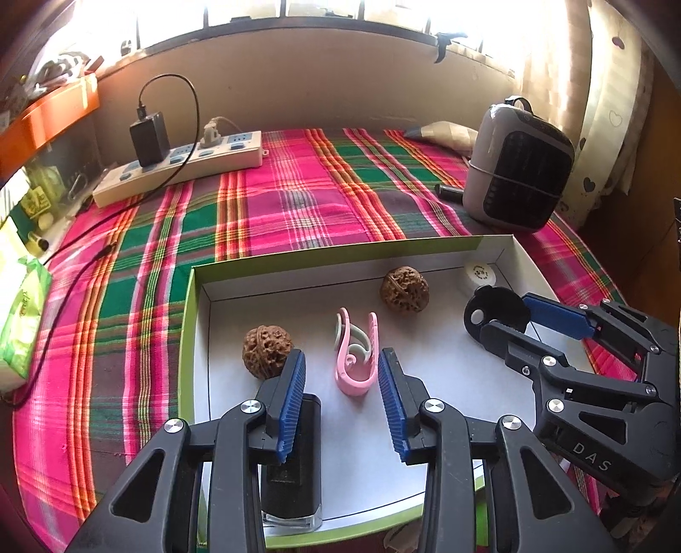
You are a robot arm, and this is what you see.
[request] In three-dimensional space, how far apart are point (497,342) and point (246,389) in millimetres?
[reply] Around 142 millimeters
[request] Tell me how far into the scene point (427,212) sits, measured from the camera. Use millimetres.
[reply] Around 250 millimeters
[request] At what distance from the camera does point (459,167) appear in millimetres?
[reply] Around 345 millimeters
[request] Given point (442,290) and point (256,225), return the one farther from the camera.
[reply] Point (256,225)
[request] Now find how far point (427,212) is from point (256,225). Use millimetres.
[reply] Around 168 millimeters
